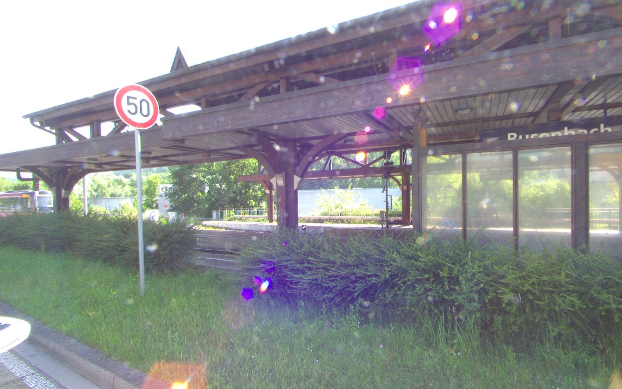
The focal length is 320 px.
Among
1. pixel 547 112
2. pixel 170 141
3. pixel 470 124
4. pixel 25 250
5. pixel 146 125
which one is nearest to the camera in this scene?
pixel 146 125

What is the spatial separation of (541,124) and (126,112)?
6.07m

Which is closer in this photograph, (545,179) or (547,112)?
(545,179)

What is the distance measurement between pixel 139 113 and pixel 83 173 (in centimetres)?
1047

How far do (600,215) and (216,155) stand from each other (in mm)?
8050

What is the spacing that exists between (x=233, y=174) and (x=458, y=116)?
29.6 meters

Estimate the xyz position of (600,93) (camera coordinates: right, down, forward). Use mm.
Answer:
(3764, -1341, 4143)

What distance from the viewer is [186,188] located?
36.6 metres

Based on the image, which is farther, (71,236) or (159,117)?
(71,236)

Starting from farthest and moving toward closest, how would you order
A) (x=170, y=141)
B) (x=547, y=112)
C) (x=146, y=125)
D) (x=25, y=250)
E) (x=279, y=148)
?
(x=25, y=250) > (x=279, y=148) > (x=170, y=141) > (x=547, y=112) > (x=146, y=125)

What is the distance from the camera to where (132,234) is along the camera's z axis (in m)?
6.44

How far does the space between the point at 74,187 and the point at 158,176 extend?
198 ft

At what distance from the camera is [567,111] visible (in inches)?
189

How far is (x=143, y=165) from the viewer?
11.7m

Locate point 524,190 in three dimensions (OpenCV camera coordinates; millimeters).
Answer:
(2668, -122, 3991)

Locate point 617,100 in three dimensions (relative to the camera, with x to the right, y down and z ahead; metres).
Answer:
(4.16, -1.31, 4.32)

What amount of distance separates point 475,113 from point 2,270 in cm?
864

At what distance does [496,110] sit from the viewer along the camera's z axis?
476cm

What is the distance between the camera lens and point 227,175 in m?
32.9

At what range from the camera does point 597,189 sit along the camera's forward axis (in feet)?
12.0

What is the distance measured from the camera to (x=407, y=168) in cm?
1789

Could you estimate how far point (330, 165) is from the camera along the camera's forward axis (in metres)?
21.5

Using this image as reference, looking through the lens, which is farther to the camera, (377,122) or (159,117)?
(377,122)
